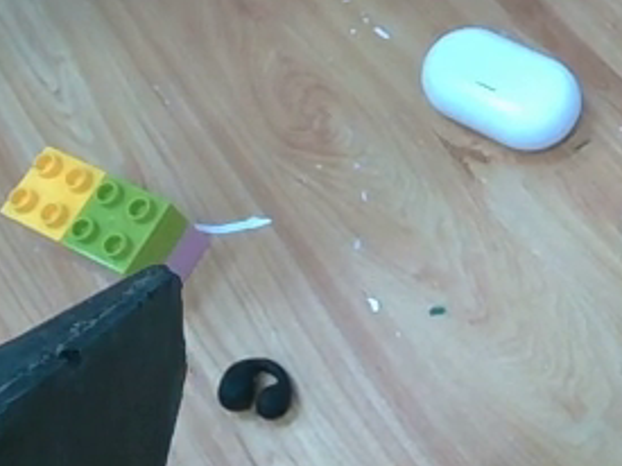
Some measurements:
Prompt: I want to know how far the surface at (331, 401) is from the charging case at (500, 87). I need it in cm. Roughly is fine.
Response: 13 cm.

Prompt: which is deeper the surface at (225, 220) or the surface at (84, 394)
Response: The surface at (225, 220).

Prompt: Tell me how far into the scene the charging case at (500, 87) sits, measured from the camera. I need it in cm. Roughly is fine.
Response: 37 cm.

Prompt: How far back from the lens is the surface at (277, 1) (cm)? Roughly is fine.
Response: 45 cm.

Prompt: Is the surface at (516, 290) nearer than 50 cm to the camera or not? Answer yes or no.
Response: Yes.

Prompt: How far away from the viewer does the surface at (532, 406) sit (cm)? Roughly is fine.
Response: 34 cm.

